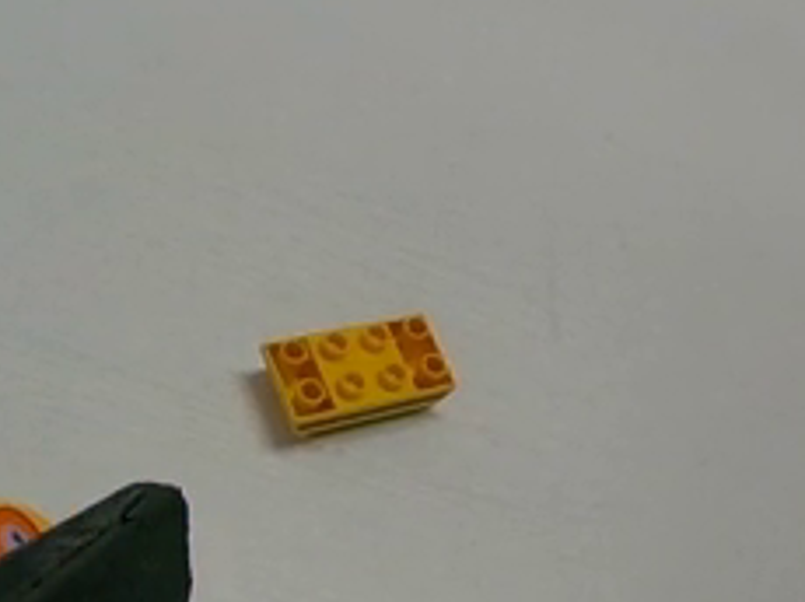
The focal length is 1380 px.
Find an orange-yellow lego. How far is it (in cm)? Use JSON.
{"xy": [376, 369], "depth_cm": 47.9}
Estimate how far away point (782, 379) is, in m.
0.58
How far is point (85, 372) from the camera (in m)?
0.45
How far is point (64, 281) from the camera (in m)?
0.47
